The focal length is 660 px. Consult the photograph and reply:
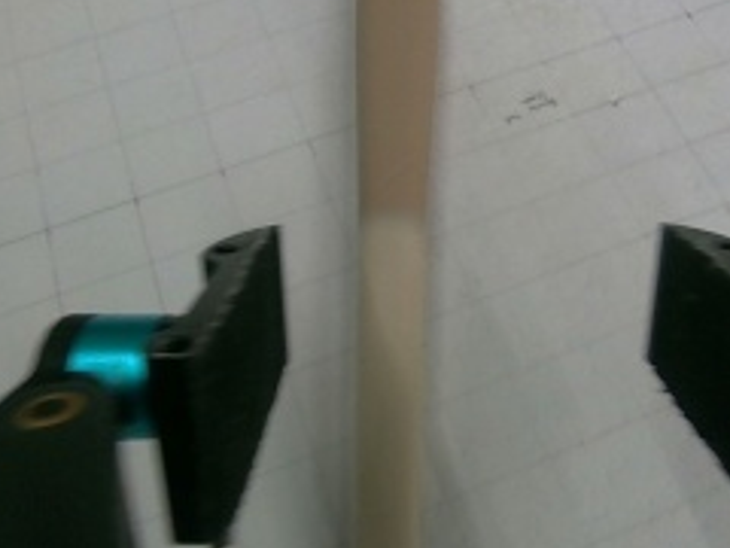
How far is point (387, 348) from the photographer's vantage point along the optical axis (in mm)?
150

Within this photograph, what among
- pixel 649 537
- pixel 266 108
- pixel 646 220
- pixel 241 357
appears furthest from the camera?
pixel 266 108

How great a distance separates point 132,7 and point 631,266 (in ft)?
0.533

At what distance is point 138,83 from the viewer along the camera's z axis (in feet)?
0.623

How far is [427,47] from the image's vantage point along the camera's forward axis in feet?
0.571

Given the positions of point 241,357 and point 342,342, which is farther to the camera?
point 342,342

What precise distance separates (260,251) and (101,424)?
0.121 ft

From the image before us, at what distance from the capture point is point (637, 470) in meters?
0.143

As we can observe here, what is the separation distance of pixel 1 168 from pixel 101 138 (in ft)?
0.090

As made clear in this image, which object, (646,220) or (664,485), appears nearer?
(664,485)

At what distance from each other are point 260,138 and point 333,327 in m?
0.058

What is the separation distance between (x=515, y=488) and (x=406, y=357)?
37mm

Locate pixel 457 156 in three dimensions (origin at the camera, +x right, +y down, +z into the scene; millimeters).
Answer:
(25, -31, 174)

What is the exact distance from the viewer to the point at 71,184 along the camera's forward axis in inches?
7.05

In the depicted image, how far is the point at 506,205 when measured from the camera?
0.168 meters

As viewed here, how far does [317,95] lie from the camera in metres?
0.184

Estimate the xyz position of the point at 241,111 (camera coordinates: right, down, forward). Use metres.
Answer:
(-0.034, -0.045, 0.184)

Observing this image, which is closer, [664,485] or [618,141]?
[664,485]

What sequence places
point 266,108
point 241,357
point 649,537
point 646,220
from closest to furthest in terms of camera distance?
point 241,357
point 649,537
point 646,220
point 266,108

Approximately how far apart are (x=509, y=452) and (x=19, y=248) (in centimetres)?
13.1

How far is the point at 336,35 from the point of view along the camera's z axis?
0.192 meters

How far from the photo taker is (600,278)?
0.522 ft

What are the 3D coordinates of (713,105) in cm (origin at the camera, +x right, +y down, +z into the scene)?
(9.6, -4.7, 17.5)
